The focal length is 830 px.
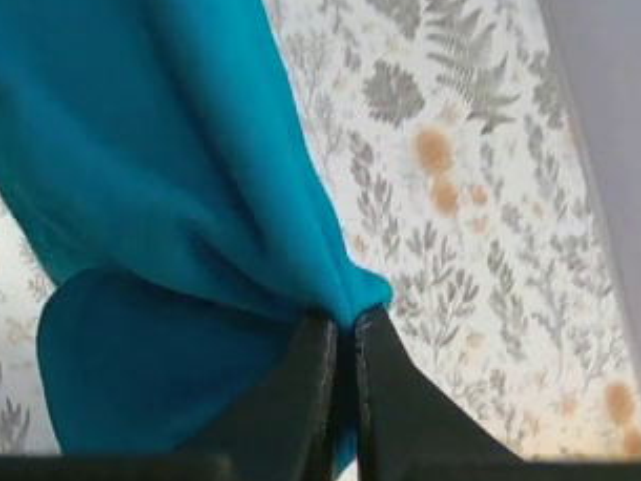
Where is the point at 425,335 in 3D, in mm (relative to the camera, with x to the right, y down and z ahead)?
(84, 74, 654)

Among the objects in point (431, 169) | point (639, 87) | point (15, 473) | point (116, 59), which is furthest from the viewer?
point (639, 87)

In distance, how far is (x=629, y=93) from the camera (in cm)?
77.2

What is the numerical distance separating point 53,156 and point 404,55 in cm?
56.2

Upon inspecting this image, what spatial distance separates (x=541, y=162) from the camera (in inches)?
30.05

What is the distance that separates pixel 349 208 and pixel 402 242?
0.177ft

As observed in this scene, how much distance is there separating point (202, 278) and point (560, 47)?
0.737 m

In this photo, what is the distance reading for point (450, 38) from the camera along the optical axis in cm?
73.6

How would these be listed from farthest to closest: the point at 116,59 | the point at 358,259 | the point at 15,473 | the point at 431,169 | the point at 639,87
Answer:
the point at 639,87 → the point at 431,169 → the point at 358,259 → the point at 116,59 → the point at 15,473

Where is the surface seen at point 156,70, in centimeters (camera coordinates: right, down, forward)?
(-3.2, -3.4, 16.3)

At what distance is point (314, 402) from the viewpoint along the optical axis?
0.097 m

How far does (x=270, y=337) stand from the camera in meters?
0.159

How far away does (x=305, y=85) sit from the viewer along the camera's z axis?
0.645 m

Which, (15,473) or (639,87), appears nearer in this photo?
(15,473)

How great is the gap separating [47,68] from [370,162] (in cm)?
49.5

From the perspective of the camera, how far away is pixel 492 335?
0.690 meters

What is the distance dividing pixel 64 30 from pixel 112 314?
0.063 metres

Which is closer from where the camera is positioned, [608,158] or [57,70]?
[57,70]

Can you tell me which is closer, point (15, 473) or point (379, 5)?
point (15, 473)

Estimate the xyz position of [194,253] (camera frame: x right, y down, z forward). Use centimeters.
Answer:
(-2.4, 0.2, 15.7)

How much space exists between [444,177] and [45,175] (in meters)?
0.548

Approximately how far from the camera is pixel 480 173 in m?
0.720

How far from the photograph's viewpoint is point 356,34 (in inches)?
26.87
